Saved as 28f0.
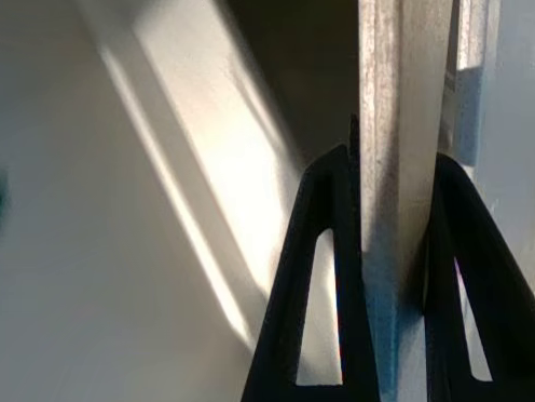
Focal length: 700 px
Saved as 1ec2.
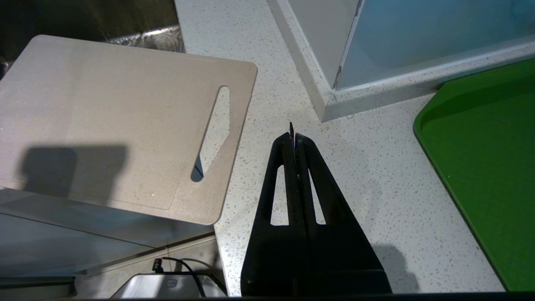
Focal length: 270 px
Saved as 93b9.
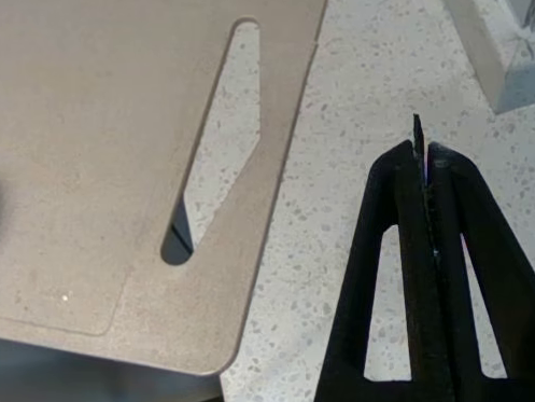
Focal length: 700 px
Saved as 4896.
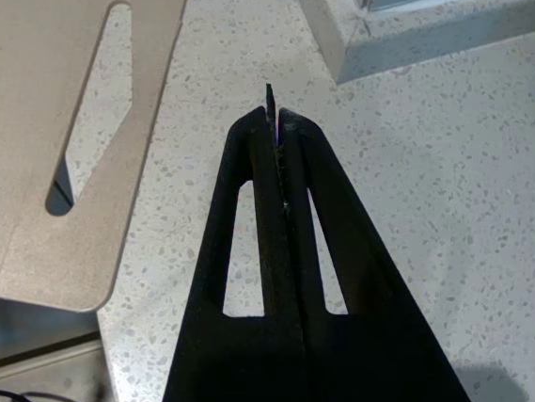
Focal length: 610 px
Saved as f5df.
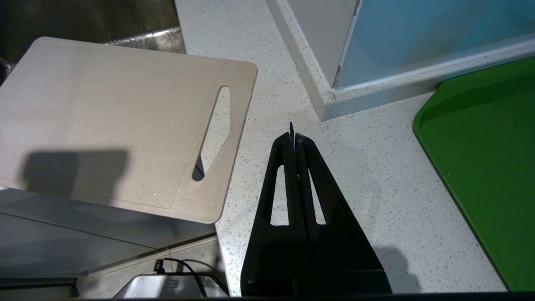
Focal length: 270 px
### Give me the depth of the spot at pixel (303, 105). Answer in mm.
About 417 mm

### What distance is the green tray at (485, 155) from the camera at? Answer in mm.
About 371 mm

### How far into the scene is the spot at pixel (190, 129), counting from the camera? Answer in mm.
About 402 mm

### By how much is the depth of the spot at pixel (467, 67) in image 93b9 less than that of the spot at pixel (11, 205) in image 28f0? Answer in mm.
381 mm

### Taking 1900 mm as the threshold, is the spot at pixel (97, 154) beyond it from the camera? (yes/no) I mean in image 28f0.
No

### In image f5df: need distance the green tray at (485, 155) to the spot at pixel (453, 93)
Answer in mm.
About 98 mm

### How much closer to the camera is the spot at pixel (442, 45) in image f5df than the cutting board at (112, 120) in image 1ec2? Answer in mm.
59 mm

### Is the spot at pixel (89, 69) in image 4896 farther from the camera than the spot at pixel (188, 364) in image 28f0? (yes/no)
No

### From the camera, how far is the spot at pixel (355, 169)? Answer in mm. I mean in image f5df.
About 367 mm

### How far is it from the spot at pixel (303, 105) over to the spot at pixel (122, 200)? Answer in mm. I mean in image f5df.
About 290 mm

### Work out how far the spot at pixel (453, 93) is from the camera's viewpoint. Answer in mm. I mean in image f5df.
About 387 mm

